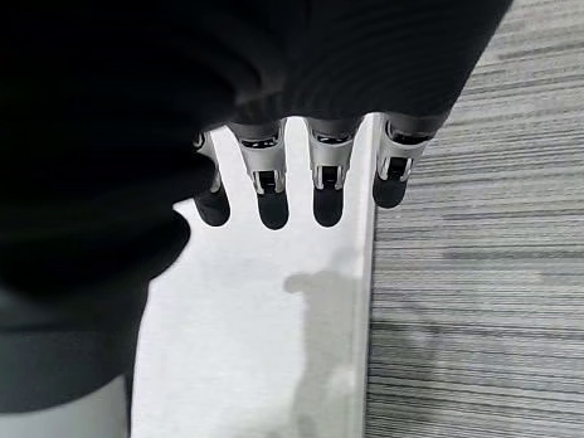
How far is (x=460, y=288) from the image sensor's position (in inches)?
24.16

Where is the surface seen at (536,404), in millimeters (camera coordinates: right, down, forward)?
(344, 261, 524)

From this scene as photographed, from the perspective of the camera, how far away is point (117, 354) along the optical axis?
65 mm

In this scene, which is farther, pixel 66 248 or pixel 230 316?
pixel 230 316

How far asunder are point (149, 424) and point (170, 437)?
0.02 metres

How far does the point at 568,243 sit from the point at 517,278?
0.09 m

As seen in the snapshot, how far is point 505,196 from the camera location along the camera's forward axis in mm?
628

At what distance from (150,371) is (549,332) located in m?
0.54

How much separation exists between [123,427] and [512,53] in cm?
81.2

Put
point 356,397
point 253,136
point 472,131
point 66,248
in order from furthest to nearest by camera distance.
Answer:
point 472,131
point 356,397
point 253,136
point 66,248

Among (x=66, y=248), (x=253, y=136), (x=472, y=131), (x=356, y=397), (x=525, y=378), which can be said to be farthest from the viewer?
(x=472, y=131)

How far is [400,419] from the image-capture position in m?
0.59

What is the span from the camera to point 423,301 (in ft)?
2.07

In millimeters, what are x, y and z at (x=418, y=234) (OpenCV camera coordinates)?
(216, 27, 666)

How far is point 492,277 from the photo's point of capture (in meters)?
0.60

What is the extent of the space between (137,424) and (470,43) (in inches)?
12.80

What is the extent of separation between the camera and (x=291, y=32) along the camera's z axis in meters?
0.07

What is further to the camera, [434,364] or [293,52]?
[434,364]

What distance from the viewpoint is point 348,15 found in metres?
0.06

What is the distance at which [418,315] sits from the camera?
62.7 centimetres

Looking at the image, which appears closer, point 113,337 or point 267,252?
point 113,337

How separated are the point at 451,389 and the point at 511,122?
0.45 meters

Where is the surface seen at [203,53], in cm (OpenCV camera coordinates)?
(-1.2, -2.3, 5.9)
